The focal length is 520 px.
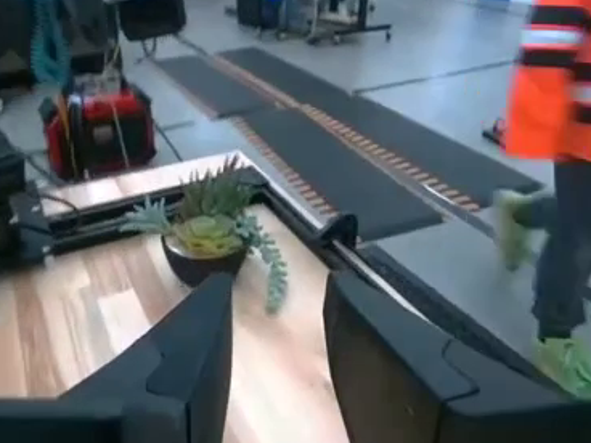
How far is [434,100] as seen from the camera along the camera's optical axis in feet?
12.044

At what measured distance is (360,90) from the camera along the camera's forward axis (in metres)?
3.801

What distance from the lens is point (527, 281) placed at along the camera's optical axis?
204.5 centimetres

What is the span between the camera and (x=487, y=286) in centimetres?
201.5

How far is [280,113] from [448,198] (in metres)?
1.314

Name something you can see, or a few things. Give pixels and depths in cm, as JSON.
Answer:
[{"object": "small potted plant", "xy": [207, 235], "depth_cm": 56.8}]

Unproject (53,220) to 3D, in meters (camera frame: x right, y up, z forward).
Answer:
(-0.326, 0.001, 0.666)

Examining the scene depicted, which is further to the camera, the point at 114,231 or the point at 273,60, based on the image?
the point at 273,60

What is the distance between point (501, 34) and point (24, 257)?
212.34 inches

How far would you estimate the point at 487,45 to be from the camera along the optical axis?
4.803 m

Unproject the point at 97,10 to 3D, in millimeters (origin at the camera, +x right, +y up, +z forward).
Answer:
(-107, 114, 266)

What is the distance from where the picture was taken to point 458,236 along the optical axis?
2.284 meters

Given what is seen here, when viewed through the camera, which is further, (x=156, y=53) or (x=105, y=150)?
(x=156, y=53)

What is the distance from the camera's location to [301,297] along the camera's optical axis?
1.981 ft

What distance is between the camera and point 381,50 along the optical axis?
4640 millimetres

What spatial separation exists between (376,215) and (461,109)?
153.2 centimetres

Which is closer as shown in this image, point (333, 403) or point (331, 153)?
point (333, 403)

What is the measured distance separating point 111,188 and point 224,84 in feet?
10.510
